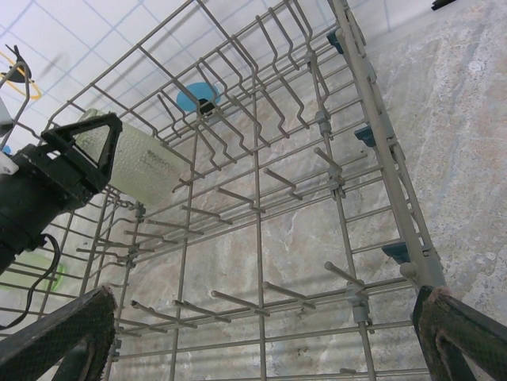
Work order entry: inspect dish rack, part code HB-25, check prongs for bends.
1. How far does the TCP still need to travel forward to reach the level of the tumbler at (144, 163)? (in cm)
25.2
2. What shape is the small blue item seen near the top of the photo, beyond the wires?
It looks round, like a disc.
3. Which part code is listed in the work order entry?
HB-25
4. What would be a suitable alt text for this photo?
A view from a gripper camera of a wire dish rack on a mottled surface, with a black robotic arm reaching in from the left.
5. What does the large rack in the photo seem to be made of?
It seems to be made of grey wire, probably coated metal.
